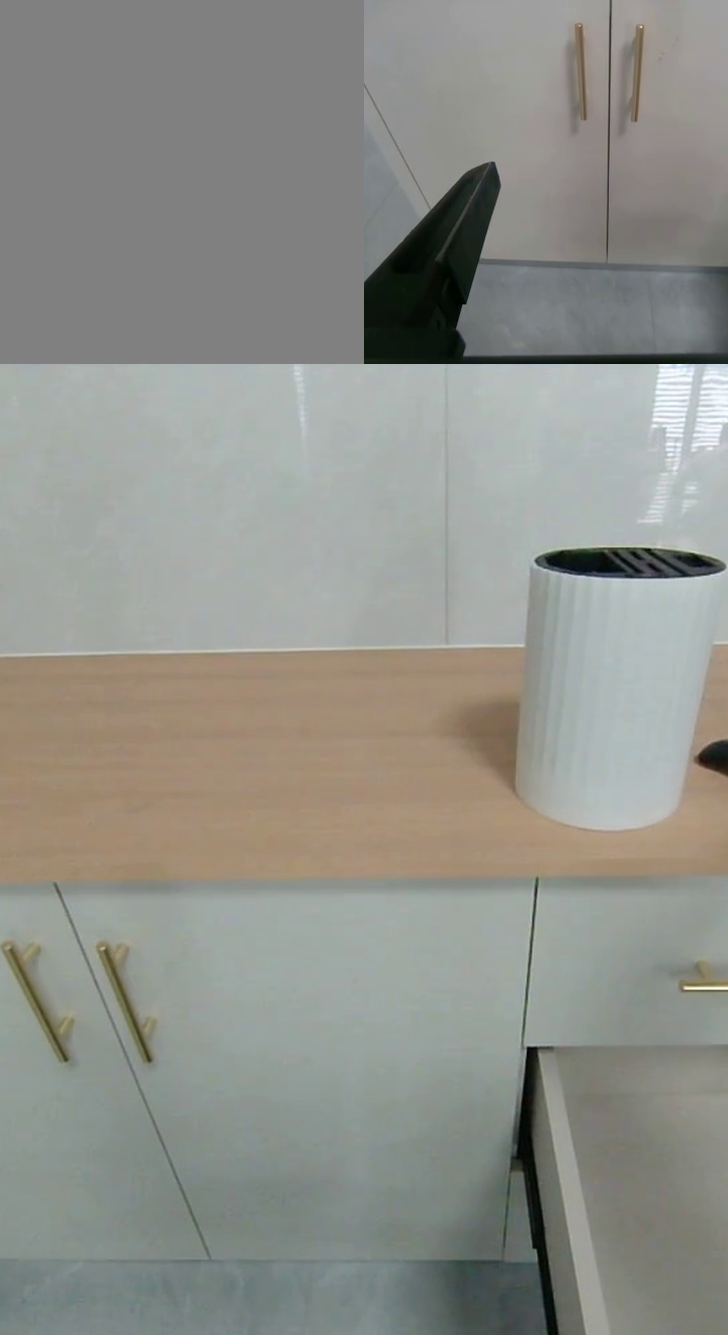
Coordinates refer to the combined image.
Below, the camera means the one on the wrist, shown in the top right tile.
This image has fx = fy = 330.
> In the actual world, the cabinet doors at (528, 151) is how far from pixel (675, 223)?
~370 millimetres
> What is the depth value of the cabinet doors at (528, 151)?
~633 millimetres
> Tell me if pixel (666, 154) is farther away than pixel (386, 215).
no
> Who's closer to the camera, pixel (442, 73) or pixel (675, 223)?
pixel (442, 73)
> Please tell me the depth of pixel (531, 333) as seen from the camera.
~869 millimetres
